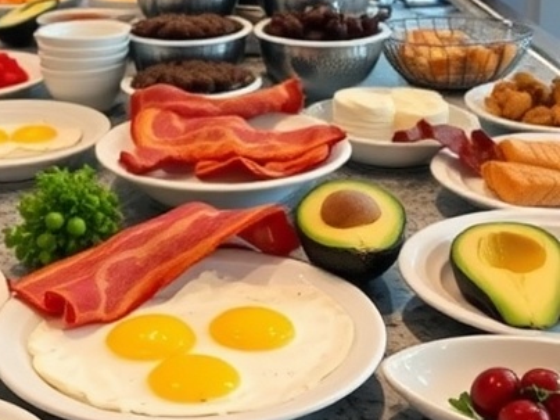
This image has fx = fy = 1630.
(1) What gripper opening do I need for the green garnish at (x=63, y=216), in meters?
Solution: Somewhere near 0.089 meters.
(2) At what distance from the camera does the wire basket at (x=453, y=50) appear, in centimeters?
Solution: 170.5 centimeters.
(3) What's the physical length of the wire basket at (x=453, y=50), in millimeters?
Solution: 152 millimeters end to end.
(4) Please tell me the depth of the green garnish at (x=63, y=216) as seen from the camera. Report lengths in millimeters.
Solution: Roughly 1249 millimeters.
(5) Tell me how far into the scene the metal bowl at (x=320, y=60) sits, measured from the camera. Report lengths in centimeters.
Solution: Its depth is about 169.5 centimeters.
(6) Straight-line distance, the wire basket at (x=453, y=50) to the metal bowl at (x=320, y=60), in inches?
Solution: I get 5.6 inches.
